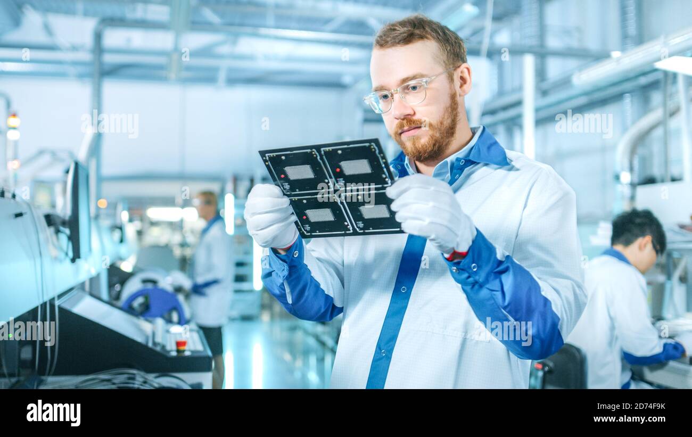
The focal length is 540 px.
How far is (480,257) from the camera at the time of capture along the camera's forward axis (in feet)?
3.19

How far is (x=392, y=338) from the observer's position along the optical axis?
1224mm

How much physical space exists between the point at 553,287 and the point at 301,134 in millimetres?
8108

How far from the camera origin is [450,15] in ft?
13.2

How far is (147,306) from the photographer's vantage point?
3533mm

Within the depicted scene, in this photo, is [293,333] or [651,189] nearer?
[651,189]

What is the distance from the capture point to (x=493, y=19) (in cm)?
696

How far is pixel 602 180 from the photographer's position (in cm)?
581

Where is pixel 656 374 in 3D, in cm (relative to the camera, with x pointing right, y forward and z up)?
(162, 280, -82)

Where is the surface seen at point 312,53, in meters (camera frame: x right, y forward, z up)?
(-0.52, 8.39, 2.58)

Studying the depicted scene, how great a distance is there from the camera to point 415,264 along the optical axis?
1.25 meters

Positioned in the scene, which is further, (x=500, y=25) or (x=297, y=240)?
(x=500, y=25)

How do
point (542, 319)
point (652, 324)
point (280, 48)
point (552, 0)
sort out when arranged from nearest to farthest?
point (542, 319) → point (652, 324) → point (552, 0) → point (280, 48)

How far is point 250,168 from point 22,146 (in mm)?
3256

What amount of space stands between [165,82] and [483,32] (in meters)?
4.90

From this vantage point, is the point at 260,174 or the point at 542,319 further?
the point at 260,174

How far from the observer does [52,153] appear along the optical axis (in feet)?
9.30

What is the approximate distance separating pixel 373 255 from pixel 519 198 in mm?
377

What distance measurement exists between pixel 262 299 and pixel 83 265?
657 cm

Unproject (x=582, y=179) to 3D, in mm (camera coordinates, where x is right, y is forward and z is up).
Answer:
(2677, 6074, 446)

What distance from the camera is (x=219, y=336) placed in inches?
166

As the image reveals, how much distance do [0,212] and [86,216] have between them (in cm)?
87

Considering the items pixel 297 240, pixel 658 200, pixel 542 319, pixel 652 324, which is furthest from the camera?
pixel 658 200
